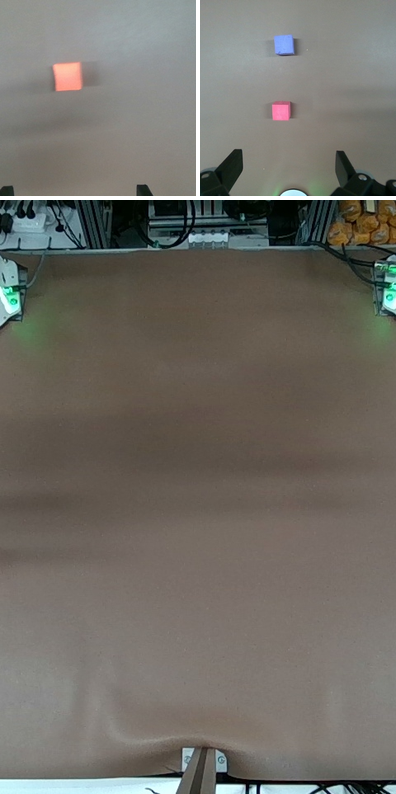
Q: need to line up on the orange block @ (67, 75), how much each way
Use centimetres. Use signs: + is left and down.
A: +3.9, -10.8
Q: In the approach direction, what's the distance between the fingertips and the orange block @ (67, 75) (centimetres)?
A: 34.9
